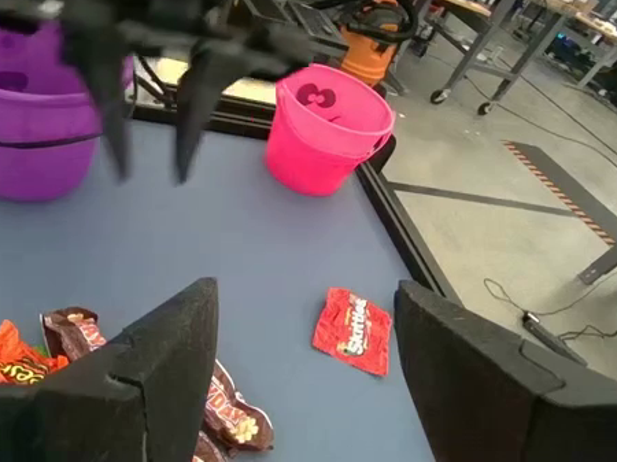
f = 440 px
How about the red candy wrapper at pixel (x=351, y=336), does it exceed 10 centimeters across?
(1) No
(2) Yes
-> 1
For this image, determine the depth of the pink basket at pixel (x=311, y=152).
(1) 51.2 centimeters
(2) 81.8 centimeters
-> 1
